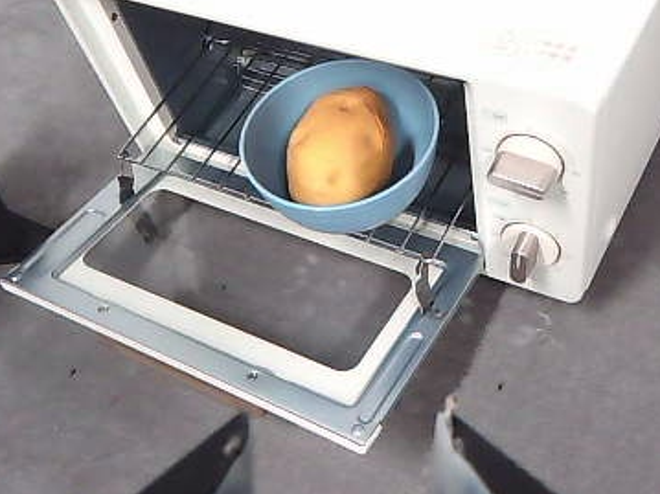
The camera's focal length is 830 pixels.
[request] How far should the end effector advance along its axis to be level with the blue bowl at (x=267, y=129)?
[reply] The blue bowl: 39.7 centimetres.
[request] how far in front of the tool tip is the potato, along the approach
[reply] About 35.8 centimetres, forward only.
[request] Would the tool's pointing direction hit within 2 centimetres of the potato? True or false?
[reply] false
[request] L/R offset to the blue bowl from the tips?
[reply] Just about 4.8 centimetres left.
